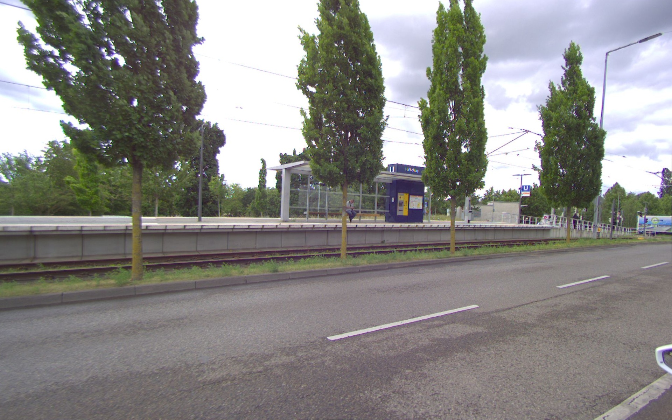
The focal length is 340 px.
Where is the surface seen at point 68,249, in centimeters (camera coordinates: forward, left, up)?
(1129, 886, -115)

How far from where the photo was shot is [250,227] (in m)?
14.0

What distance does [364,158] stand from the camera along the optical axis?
31.9ft

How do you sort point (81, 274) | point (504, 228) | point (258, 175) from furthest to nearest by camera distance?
point (258, 175)
point (504, 228)
point (81, 274)

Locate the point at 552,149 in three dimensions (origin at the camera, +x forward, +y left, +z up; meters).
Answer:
(19.42, -12.04, 3.40)

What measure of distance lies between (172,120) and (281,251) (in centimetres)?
749

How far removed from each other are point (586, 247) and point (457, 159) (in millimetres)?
9303

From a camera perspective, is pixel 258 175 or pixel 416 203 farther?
pixel 258 175

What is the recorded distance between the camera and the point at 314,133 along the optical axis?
436 inches

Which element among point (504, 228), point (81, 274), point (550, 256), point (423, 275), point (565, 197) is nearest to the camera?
point (423, 275)

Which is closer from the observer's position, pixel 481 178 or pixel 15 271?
pixel 15 271

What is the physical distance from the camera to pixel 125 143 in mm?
6725

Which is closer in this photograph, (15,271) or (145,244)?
(15,271)

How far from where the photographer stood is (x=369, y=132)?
373 inches

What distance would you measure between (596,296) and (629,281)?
246 centimetres

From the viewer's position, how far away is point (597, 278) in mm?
8308

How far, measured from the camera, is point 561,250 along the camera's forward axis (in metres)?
14.7

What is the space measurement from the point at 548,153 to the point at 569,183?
205cm

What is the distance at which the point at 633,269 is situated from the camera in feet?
32.0

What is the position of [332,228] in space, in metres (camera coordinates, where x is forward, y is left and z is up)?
(17.03, 0.29, -0.75)

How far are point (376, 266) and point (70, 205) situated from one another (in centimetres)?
4141

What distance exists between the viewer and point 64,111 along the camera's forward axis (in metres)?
7.23

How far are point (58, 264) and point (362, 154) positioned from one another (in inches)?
367
